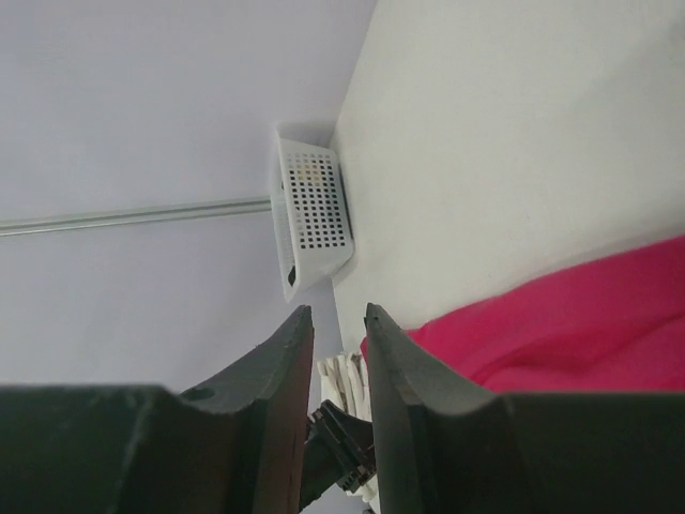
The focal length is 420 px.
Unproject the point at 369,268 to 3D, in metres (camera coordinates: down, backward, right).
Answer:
(0.008, -0.628, 0.039)

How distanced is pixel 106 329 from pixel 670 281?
977 mm

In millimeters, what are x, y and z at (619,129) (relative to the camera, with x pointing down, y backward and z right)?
(-63, -194, 130)

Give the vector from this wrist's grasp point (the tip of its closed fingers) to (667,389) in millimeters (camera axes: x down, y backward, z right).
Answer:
(36, -24, 137)

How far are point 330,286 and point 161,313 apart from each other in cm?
38.4

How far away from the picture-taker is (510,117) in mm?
270

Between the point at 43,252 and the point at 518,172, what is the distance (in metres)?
0.99

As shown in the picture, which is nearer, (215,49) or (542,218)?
(542,218)

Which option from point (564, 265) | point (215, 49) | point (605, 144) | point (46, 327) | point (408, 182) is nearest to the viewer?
point (605, 144)

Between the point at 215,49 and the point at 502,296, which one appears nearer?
the point at 502,296

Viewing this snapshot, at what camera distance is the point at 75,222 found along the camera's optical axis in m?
0.91

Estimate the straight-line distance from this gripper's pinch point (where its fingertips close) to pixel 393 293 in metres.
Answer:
0.39

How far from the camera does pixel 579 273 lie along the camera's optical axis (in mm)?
217

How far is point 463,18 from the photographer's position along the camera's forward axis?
1.001 feet

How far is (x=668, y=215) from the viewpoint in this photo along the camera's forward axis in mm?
176

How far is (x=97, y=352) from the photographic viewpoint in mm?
880

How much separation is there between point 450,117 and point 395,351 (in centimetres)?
29.3

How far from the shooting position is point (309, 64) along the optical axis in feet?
1.81

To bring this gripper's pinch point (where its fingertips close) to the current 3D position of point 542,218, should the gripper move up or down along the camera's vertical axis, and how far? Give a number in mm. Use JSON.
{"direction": "up", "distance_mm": 44}

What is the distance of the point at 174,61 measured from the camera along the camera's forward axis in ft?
1.64

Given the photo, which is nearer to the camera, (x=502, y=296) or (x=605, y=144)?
(x=605, y=144)

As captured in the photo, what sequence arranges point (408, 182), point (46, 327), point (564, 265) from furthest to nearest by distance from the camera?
point (46, 327) > point (408, 182) > point (564, 265)

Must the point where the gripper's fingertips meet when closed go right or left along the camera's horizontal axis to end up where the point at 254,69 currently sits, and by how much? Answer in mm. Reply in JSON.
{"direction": "left", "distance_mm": 115}

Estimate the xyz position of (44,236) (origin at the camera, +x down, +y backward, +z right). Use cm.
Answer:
(-5.8, -90.3, -65.4)

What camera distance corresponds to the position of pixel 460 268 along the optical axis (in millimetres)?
358

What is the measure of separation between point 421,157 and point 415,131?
0.03 meters

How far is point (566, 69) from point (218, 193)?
0.81 metres
